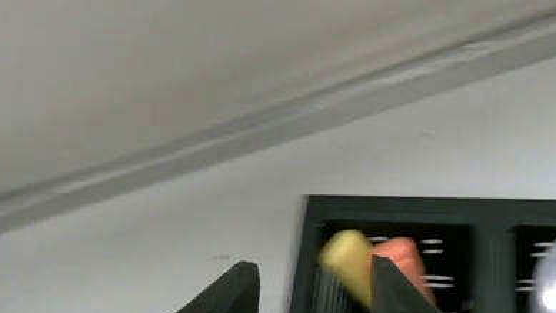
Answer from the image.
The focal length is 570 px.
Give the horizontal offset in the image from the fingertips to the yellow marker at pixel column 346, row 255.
right 1.1 centimetres
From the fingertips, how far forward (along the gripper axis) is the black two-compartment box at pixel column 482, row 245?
6.8 centimetres
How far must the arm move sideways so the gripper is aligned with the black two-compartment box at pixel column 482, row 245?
right 7.3 centimetres
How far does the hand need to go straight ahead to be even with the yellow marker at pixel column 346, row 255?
7.4 centimetres
